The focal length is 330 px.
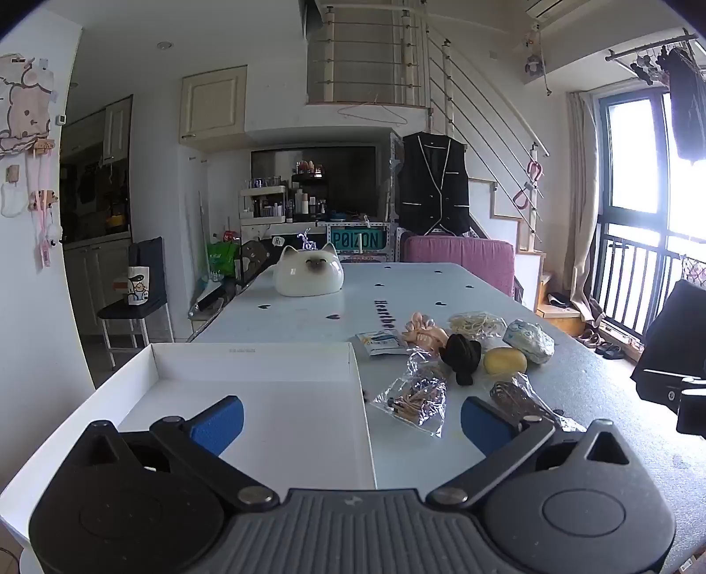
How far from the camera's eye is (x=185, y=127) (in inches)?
67.14

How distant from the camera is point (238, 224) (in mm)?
2486

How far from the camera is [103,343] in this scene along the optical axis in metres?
2.189

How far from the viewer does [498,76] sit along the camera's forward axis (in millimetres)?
2074

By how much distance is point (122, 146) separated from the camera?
5.657 feet

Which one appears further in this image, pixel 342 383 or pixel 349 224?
pixel 349 224

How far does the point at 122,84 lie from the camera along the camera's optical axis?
1405 millimetres

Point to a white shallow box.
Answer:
(247, 398)

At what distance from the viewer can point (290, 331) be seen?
1.881 feet

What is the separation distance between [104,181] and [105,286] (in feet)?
3.295

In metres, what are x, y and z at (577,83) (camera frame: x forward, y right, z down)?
(1.745, 1.948, -2.059)

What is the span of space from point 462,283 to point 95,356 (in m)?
2.581

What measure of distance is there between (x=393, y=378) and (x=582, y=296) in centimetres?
285.3

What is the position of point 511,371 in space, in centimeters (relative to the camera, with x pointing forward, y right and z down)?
(38.7, 20.5, 6.2)

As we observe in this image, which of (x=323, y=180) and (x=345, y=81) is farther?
(x=323, y=180)

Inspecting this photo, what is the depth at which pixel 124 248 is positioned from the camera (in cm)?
196.5

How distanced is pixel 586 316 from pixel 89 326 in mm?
4230

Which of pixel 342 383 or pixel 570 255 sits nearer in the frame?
pixel 342 383
